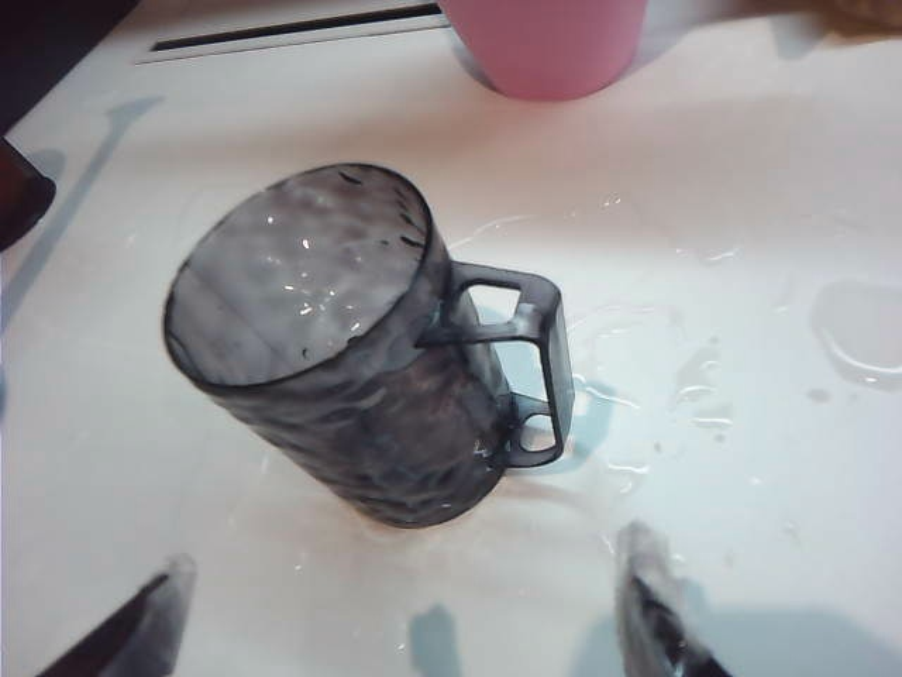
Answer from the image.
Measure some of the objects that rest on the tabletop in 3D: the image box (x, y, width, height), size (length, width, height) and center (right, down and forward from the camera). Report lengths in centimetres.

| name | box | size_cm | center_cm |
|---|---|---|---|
| gray transparent plastic mug | [163, 164, 411, 363] | [9.3, 9.3, 9.6] | [-1.8, 0.5, 20.5] |

